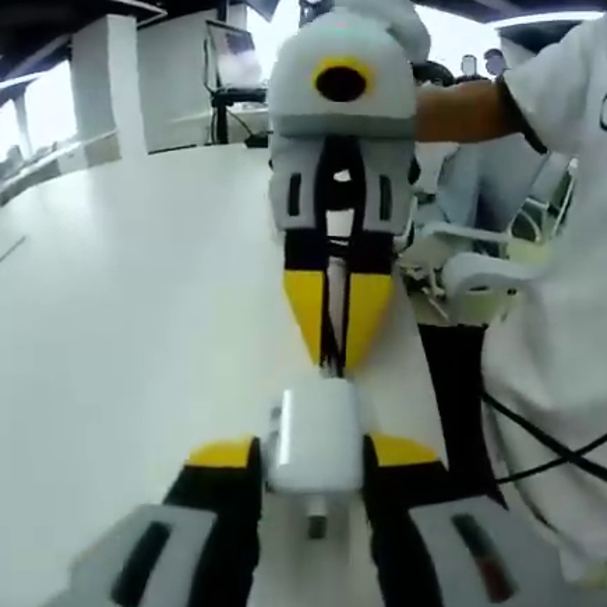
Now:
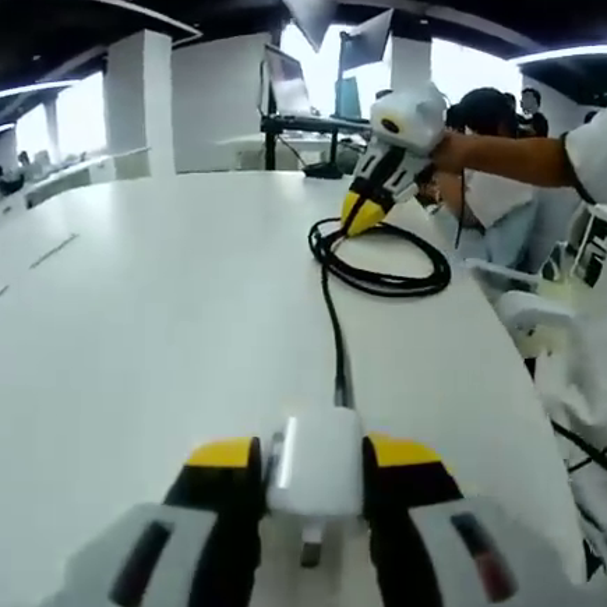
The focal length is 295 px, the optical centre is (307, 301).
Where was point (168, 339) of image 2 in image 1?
[67, 326]
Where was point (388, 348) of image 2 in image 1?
[253, 324]
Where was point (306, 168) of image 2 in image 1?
[248, 138]
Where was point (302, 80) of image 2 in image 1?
[253, 51]
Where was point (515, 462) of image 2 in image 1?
hidden
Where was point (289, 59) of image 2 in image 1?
[236, 31]
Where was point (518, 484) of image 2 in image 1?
hidden
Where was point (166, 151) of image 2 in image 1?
[137, 132]
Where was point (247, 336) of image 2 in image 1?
[125, 318]
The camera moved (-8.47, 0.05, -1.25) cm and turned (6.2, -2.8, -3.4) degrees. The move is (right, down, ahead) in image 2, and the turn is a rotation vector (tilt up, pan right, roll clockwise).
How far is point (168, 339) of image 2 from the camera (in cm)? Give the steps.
Same point in image 1: (67, 326)
Lens distortion: too large to triangulate
Depth ≈ 19.9 cm
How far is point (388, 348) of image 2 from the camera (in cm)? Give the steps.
Same point in image 1: (253, 324)
Lens distortion: small
With the camera's turn undone = (253, 324) rotated by (-6.2, 2.8, 3.4) degrees = (265, 353)
Disparity in x = 265 - 388 = -123 px
Pixels from centre = 265 - 307 = -42 px
Depth = (focal length * move right - pixels from centre * move ahead) / disparity = (295 * (-8.47) - (-42) * (-1.25)) / (-123) = (-2498.65 - 52.5) / (-123) = -2551.15 / (-123) = 20.7 cm
